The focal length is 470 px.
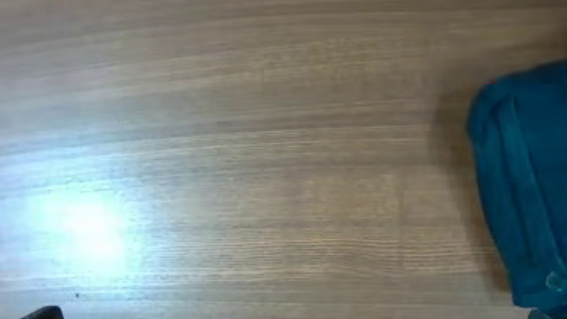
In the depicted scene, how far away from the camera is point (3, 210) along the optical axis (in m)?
0.540

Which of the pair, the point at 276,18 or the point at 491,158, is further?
the point at 276,18

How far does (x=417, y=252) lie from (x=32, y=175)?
42.6 centimetres

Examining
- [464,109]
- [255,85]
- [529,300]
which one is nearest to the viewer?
[529,300]

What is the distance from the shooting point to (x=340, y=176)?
1.540 ft

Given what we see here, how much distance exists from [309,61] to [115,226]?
0.269 m

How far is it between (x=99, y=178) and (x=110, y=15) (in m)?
0.197

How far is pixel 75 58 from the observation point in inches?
22.22

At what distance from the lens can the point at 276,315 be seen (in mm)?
454

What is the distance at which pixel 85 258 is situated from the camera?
0.507m

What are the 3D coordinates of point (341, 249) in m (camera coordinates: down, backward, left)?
(0.087, -0.454, -0.057)

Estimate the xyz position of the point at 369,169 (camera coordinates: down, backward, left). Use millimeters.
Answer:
(10, -465, -85)

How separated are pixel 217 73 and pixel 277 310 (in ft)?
0.845

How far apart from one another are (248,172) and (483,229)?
0.235 meters

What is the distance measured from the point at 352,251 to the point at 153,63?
30.3 cm

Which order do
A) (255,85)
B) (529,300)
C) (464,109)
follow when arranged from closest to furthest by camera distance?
(529,300)
(464,109)
(255,85)

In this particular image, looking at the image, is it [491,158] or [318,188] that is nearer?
[491,158]

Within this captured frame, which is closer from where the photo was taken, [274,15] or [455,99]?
[455,99]

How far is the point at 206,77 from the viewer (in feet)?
1.717

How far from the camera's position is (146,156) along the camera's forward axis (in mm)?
518

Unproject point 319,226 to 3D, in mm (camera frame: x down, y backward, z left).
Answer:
(66, -463, -36)

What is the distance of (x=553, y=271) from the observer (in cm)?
36.2

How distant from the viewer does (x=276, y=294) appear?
0.458m
